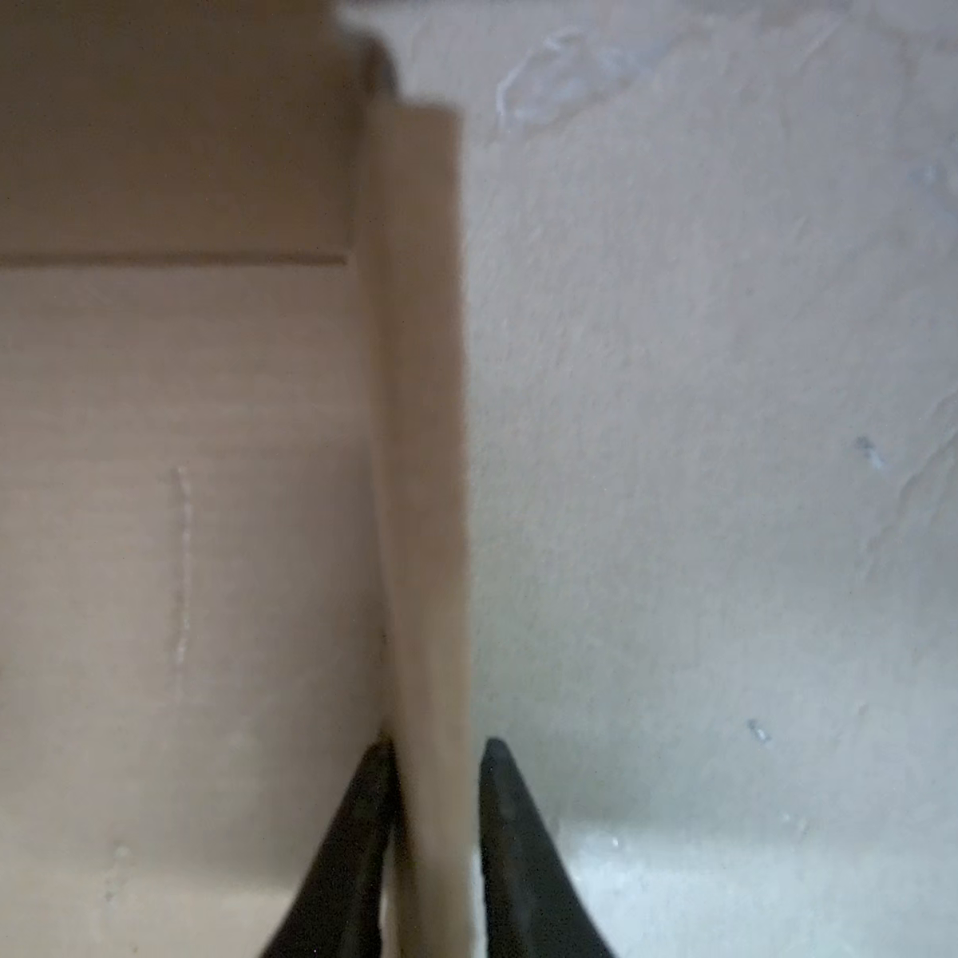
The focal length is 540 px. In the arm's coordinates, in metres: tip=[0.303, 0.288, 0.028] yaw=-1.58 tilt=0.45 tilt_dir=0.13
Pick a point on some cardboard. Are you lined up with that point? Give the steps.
Cardboard: pixel (38, 330)
Going straight down, the gripper lands at: (435, 744)
Error right in the picture ≈ -0.077 m
Error up in the picture ≈ 0.075 m
Picture right, in the arm's axes = (cos(yaw), sin(yaw)) = (cos(-1.58), sin(-1.58)) = (-0.009, -1.000)
Picture up, in the arm's axes = (-sin(yaw), cos(yaw)) = (1.000, -0.009)
Move = error right × picture right + error up × picture up = -0.077 × (-0.009, -1.000) + 0.075 × (1.000, -0.009) = (0.076, 0.076) m
Target = tip + move = (0.303, 0.288) + (0.076, 0.076) = (0.379, 0.364) m
Distance to move = √(0.076² + 0.076²) = 0.107 m
Lined up (within 0.02 m)? 0.107 ≥ 0.02, so no
